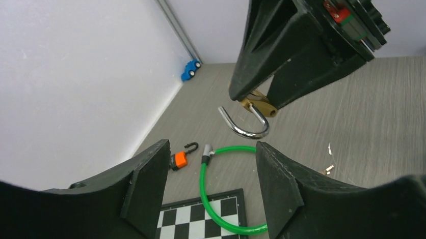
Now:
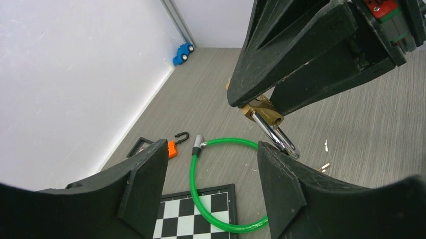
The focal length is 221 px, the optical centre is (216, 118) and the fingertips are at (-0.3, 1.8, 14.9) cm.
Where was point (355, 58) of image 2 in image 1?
[332, 57]
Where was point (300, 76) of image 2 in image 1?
[289, 74]
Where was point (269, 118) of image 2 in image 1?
[265, 110]
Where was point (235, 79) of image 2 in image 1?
[235, 78]
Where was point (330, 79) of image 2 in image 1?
[313, 74]
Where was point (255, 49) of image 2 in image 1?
[249, 53]
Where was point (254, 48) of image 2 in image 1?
[248, 51]
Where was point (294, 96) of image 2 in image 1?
[286, 92]
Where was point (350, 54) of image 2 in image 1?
[328, 53]
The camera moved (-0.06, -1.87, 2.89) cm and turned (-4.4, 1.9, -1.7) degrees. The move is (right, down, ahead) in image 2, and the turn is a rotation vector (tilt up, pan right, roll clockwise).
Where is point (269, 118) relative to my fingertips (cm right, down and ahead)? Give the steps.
Match in image 1: (265, 110)
Lens distortion: small
Corrected for the turn = (265, 110) rotated by (4.4, -1.9, 1.7) degrees = (258, 94)
Parallax in y = 94 - 118 = -24 px
Pixels from centre = 94 - 118 = -24 px
Depth = (focal length * move down - pixels from centre * move ahead) / parallax = (221 * (-1.87) - (-24) * 2.89) / (-24) = (-413.27 - (-69.36)) / (-24) = -343.91 / (-24) = 14.3 cm
Right of the camera = (x - centre x) * depth / focal length = (269 - 216) * 14.3 / 221 = 3.4 cm
Down from the camera = (y - centre y) * depth / focal length = (118 - 118) * 14.3 / 221 = 0.0 cm
Offset = (right, down, depth) - fingertips = (3.4, 0.0, 14.3) - (-0.3, 1.8, 14.9) = (3.7, -1.8, -0.6) cm
Between the fingers? maybe
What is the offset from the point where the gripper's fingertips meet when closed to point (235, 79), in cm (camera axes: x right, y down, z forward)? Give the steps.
Match in image 1: (235, 78)
Lens distortion: small
Corrected for the turn = (235, 78) rotated by (4.4, -1.9, 1.7) degrees = (229, 61)
Parallax in y = 61 - 79 = -18 px
Pixels from centre = 61 - 118 = -57 px
Depth = (focal length * move down - pixels from centre * move ahead) / parallax = (221 * (-1.87) - (-57) * 2.89) / (-18) = (-413.27 - (-164.73)) / (-18) = -248.54 / (-18) = 13.8 cm
Right of the camera = (x - centre x) * depth / focal length = (235 - 216) * 13.8 / 221 = 1.2 cm
Down from the camera = (y - centre y) * depth / focal length = (79 - 118) * 13.8 / 221 = -2.4 cm
Offset = (right, down, depth) - fingertips = (1.2, -2.4, 13.8) - (-0.3, 1.8, 14.9) = (1.5, -4.2, -1.1) cm
Between the fingers? no
